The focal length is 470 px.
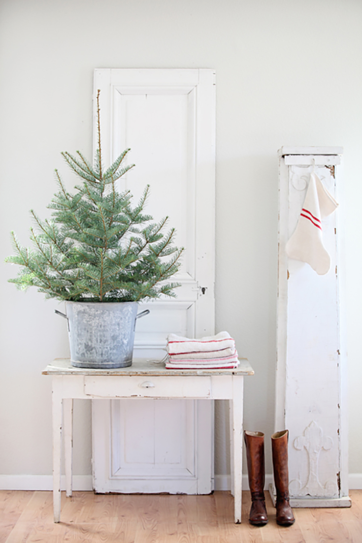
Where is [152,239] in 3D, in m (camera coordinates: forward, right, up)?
(2.04, -0.12, 0.14)

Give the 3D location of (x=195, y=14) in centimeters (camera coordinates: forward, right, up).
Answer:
(252, 8, 139)

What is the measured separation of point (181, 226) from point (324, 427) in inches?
48.9

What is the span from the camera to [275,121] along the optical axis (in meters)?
2.52

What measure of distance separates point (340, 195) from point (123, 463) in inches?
70.5

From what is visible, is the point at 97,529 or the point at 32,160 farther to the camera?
the point at 32,160

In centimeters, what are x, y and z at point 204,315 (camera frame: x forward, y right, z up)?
(246, 12, -23)

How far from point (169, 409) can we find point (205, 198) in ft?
3.71

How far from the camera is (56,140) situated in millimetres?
2510

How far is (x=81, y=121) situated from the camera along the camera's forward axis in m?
2.51

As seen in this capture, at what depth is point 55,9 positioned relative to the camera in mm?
2531

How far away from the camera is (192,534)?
2037 millimetres

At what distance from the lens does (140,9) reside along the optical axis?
2523mm

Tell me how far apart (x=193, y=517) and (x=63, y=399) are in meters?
0.82

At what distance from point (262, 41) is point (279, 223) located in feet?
3.31

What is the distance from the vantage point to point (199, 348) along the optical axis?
2.08m

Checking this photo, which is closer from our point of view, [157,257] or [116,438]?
[157,257]

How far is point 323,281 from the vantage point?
2342mm

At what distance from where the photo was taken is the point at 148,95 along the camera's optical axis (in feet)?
8.18

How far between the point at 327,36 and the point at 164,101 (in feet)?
3.12
